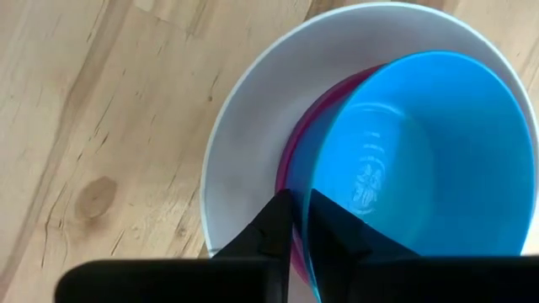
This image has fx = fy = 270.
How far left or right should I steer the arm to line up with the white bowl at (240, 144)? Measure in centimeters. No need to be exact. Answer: Left 3 cm
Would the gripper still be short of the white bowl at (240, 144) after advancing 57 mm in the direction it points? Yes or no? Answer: No
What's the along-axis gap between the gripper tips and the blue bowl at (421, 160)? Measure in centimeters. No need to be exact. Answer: 4 cm
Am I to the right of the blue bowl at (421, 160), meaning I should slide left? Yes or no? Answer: No
